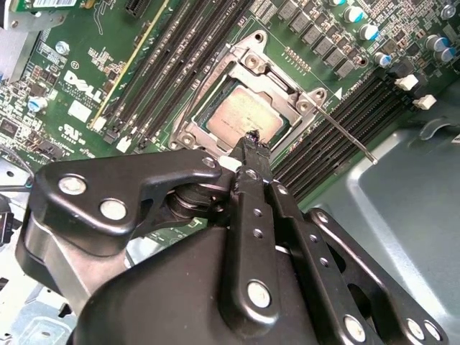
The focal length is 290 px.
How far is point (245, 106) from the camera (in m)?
0.190
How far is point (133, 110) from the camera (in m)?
0.195
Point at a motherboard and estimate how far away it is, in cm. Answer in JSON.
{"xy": [254, 60], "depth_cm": 17.7}
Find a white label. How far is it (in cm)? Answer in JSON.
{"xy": [79, 111], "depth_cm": 20.0}
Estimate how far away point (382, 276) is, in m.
0.100
